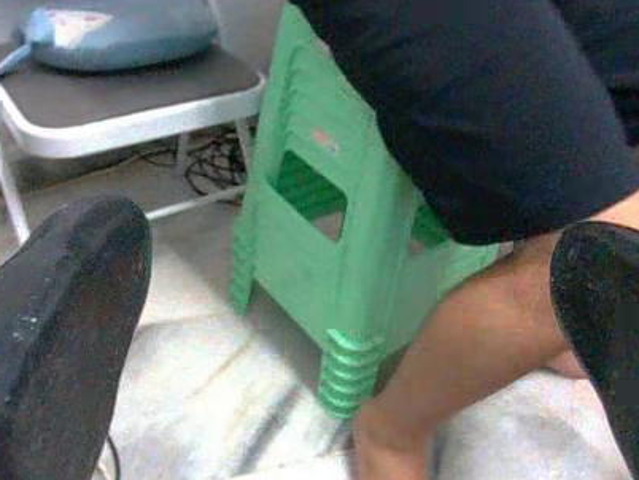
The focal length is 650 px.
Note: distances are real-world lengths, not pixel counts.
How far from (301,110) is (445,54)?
0.303 meters

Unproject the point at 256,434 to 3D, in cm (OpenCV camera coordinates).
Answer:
(-9.1, 27.9, 94.8)

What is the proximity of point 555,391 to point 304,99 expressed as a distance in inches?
24.19

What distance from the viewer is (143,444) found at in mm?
921

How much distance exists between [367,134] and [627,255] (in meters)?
0.667

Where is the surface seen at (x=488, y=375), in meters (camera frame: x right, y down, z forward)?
(0.169, 0.135, 0.657)

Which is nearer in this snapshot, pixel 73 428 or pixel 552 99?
pixel 73 428

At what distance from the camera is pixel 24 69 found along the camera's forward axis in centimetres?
92.1

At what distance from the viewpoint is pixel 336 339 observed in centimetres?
89.9

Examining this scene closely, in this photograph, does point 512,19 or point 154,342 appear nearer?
point 512,19

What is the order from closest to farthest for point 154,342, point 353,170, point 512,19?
point 512,19
point 353,170
point 154,342

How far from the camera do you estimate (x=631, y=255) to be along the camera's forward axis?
0.083 meters

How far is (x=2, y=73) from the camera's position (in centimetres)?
90.2

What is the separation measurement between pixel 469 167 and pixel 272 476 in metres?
0.535

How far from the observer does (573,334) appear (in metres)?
0.101

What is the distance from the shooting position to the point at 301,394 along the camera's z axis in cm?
100.9

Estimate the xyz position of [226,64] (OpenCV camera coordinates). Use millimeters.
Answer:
(-146, -276, 995)

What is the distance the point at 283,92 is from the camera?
0.859 m

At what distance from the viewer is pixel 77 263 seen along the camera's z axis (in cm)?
7.6

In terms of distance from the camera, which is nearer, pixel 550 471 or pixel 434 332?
pixel 434 332

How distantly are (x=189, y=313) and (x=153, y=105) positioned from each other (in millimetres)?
392

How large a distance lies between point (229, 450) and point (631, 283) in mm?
908

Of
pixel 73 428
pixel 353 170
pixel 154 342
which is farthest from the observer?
pixel 154 342
